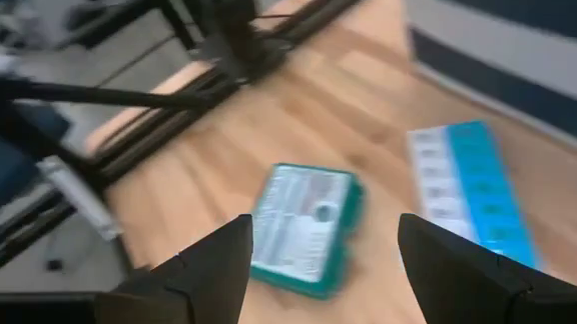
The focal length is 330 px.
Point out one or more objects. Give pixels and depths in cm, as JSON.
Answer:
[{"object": "teal box", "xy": [304, 227], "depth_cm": 36.1}]

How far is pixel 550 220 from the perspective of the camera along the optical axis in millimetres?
334

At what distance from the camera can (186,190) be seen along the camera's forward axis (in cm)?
51.4

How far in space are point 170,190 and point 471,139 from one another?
435 millimetres

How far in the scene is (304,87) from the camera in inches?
22.51

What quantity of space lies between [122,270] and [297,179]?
0.938 feet

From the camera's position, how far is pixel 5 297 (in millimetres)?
36

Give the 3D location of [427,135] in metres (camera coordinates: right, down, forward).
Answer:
(0.172, -0.033, 0.401)

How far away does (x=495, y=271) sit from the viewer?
6.5 cm

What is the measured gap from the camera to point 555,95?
0.330 metres

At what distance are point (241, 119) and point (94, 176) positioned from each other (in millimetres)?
266

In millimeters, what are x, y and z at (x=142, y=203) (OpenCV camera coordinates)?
(-235, 67, 529)

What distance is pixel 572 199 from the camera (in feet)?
1.112

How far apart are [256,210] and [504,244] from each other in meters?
0.261

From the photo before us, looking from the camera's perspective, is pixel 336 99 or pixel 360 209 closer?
pixel 360 209

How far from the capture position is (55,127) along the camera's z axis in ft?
4.570

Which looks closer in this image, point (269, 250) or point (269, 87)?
point (269, 250)

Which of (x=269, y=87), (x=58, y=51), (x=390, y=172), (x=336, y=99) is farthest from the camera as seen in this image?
(x=58, y=51)
